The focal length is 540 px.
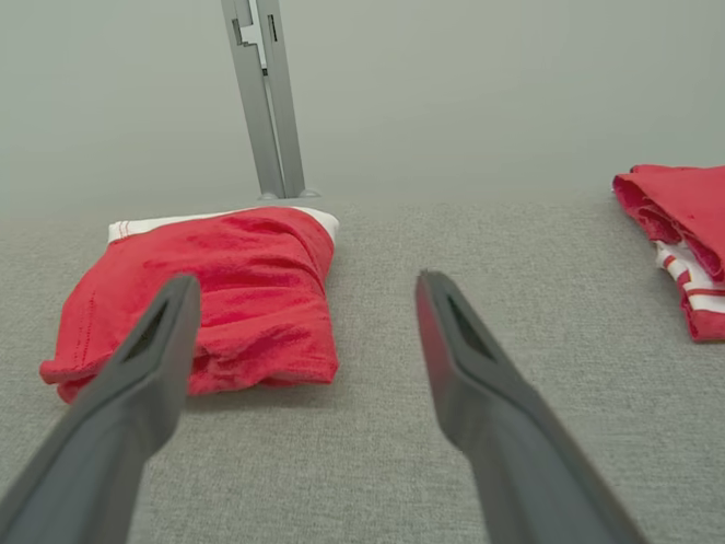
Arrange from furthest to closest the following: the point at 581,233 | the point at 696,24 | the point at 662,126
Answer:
the point at 662,126
the point at 696,24
the point at 581,233

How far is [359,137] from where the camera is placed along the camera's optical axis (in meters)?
0.802

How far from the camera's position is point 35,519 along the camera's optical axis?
0.058 meters

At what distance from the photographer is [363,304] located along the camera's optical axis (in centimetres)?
33.7

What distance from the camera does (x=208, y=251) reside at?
0.309 meters

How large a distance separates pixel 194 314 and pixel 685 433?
0.231 m

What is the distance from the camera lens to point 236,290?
11.34 inches

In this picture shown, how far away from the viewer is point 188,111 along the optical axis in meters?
0.793

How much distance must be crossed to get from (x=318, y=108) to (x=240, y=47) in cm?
14.2

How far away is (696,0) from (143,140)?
0.771 m

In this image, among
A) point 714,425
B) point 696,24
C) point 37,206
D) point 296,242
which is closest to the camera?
point 714,425

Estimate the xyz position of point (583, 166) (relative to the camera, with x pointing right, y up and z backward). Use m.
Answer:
(0.309, 0.149, -0.806)

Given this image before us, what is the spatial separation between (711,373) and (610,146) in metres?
0.584

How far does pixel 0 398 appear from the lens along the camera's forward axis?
28.9 cm

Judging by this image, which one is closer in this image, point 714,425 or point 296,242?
point 714,425

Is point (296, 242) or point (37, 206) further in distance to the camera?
point (37, 206)

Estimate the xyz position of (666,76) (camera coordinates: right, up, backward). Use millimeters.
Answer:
(387, 252, -733)

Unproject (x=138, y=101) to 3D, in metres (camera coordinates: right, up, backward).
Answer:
(-0.345, 0.264, -0.788)

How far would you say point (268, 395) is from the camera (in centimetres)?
27.8

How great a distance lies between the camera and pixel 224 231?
317mm

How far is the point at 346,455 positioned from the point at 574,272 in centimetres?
19.2

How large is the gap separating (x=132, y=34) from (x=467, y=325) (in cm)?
81.0

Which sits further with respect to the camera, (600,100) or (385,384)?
(600,100)
